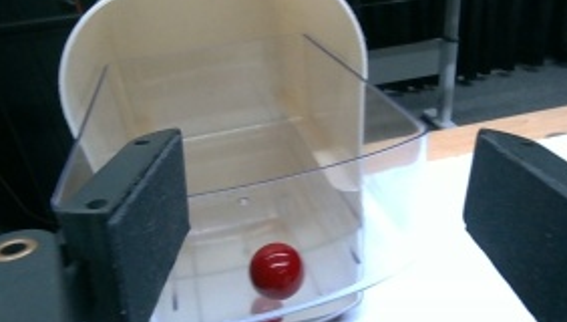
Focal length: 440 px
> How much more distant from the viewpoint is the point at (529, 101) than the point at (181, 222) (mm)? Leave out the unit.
1864
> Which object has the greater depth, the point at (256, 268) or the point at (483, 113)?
point at (483, 113)
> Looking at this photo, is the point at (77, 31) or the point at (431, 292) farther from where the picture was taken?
point at (431, 292)
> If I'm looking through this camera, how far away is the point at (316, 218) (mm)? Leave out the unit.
137
